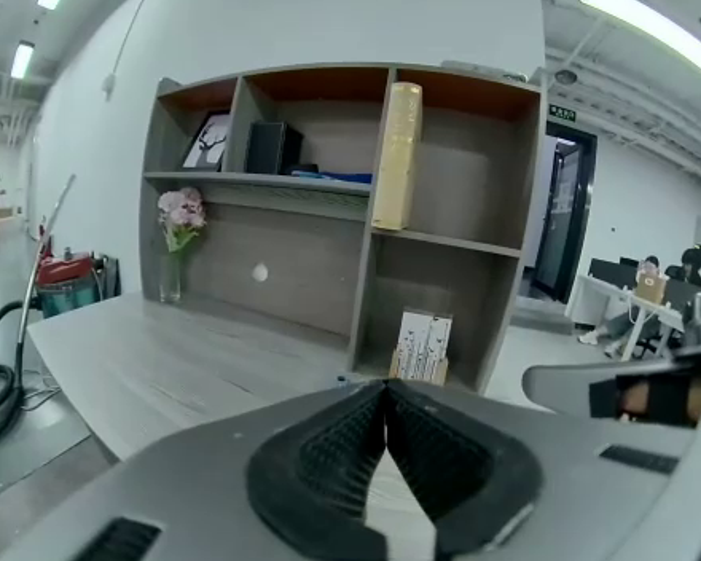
3D dist the spot at (466, 53) to the spot at (583, 228) = 133 inches
the spot at (540, 252)/the spot at (255, 129) farther from lens = the spot at (540, 252)
true distance the spot at (376, 188) to the spot at (328, 74) = 10 inches
the spot at (328, 74)/the spot at (583, 228) farther from lens = the spot at (583, 228)
dist the spot at (405, 329) to the spot at (540, 252) = 158 inches
the spot at (405, 329) depth value = 17 inches
